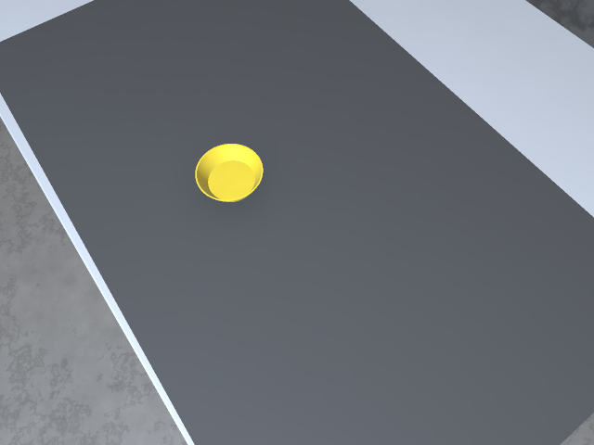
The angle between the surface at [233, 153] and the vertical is 27 deg.
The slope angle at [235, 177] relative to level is 0 deg.
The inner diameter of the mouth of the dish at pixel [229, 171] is 6.2 centimeters.
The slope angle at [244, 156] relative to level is 63 deg.
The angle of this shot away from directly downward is 26 deg.
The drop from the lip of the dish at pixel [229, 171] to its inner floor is 1.6 centimeters.
